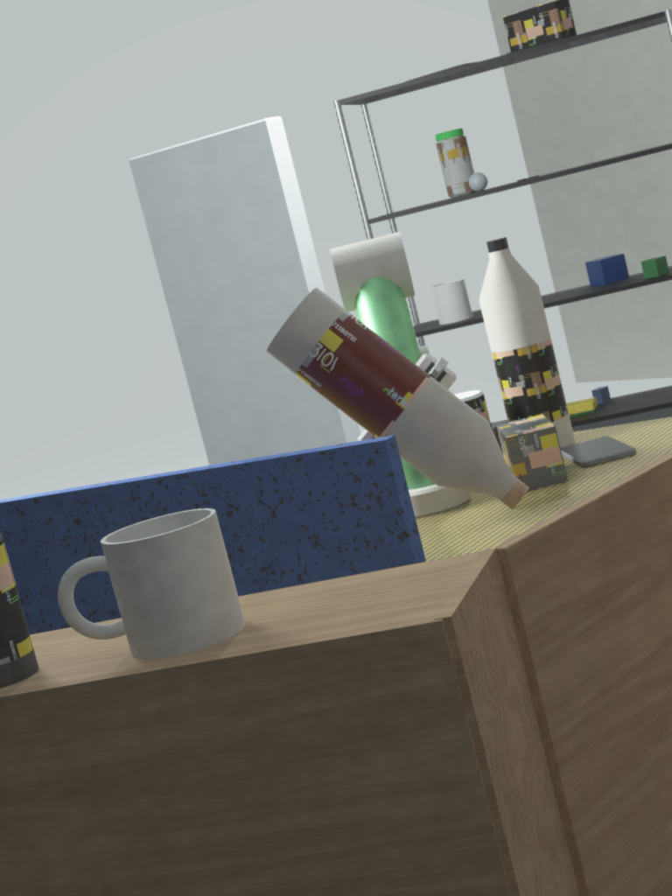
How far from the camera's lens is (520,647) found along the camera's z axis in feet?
3.797

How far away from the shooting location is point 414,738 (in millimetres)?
1016

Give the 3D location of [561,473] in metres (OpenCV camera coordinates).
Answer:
(0.289, 0.033, 2.169)

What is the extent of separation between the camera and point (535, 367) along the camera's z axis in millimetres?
2413

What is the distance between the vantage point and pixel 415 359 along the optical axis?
6.860ft

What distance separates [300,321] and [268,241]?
90.47 inches

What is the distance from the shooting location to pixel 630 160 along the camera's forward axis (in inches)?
286.47

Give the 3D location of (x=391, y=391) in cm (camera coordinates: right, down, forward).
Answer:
(5.8, -5.9, 176.8)

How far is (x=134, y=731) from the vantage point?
41.86 inches

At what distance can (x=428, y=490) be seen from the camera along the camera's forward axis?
7.116 feet

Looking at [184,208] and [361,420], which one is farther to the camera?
[184,208]

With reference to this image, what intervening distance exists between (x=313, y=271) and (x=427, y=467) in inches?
90.90

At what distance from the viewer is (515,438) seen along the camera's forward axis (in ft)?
7.097

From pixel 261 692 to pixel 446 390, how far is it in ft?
2.644

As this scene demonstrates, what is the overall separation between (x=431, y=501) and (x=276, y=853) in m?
1.140

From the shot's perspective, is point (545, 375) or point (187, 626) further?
point (545, 375)

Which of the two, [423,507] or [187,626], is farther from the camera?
[423,507]

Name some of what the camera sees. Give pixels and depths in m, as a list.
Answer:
- bottle (393,399): 1.768 m
- box (533,451): 2.165 m
